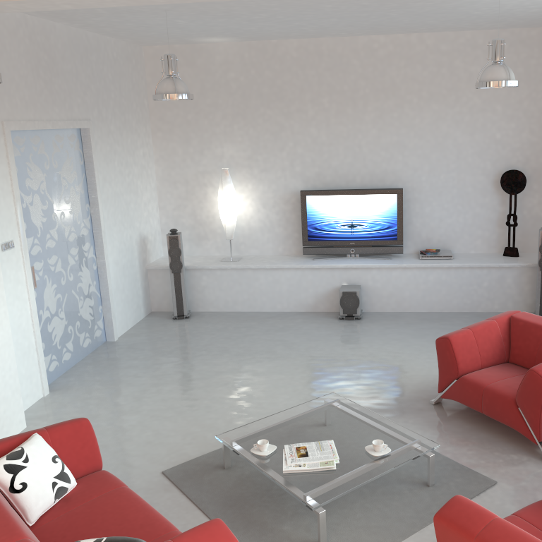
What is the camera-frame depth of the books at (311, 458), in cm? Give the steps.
Edges: (282, 459), (338, 454)
Actual span across the line of sight ≈ 36.9 cm
Span in pixels = √((338 - 282)² + (459 - 454)²) = 56 px
Focal length ≈ 630 px
Distance from the camera = focal length · actual span / span in pixels = 630 · 36.9 / 56 = 415.1 cm
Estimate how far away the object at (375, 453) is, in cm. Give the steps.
Edges: (365, 450), (391, 449)
Actual span across the line of sight ≈ 17.4 cm
Span in pixels = √((391 - 365)² + (450 - 449)²) = 26 px
Distance from the camera = focal length · actual span / span in pixels = 630 · 17.4 / 26 = 421.6 cm
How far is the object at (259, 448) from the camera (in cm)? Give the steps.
Edges: (255, 444), (270, 454)
Actual span across the line of sight ≈ 12.6 cm
Span in pixels = √((270 - 255)² + (454 - 444)²) = 18 px
Distance from the camera = focal length · actual span / span in pixels = 630 · 12.6 / 18 = 441.0 cm
